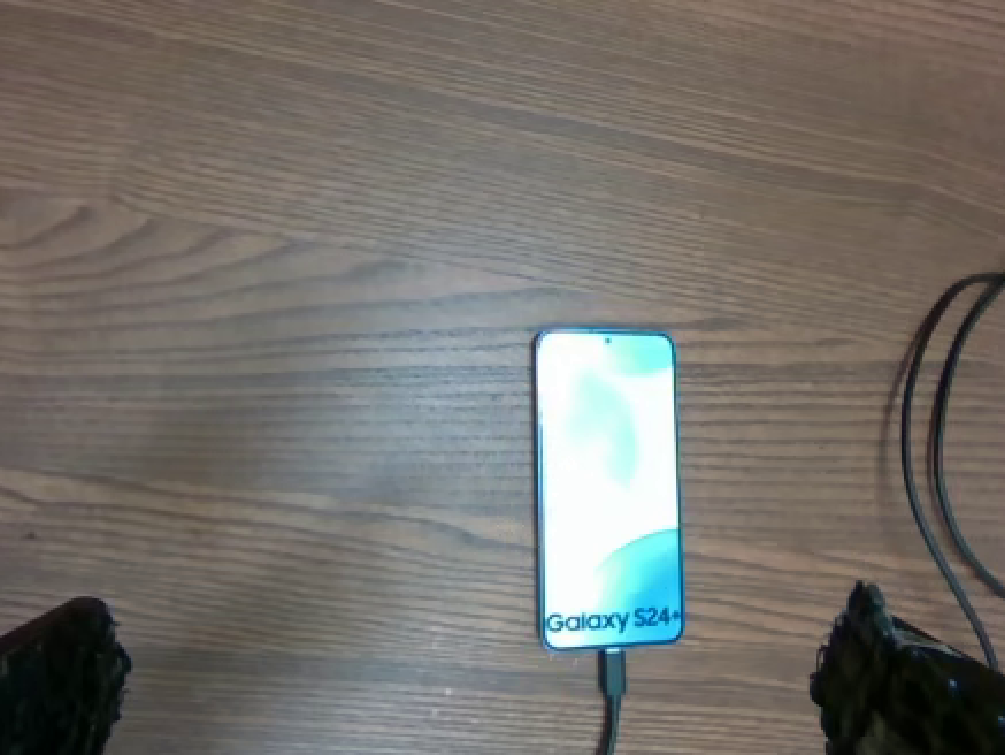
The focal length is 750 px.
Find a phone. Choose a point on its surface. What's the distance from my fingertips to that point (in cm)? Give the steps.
Where the fingertips would meet: at (477, 644), depth: about 9.5 cm
Phone: at (610, 491), depth: about 37.4 cm
Ahead = object depth - fingertip depth = 37.4 - 9.5 = 27.9 cm
Right of the fingertips: about 6.4 cm
Down from the fingertips: about 2.2 cm
Straight-line distance = sqrt(ahead^2 + right^2 + down^2) = sqrt(27.9^2 + 6.4^2 + 2.2^2) = 28.7 cm
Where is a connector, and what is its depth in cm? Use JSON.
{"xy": [615, 675], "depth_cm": 36.6}
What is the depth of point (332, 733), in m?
0.341
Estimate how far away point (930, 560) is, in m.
0.422
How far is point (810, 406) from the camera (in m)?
0.415
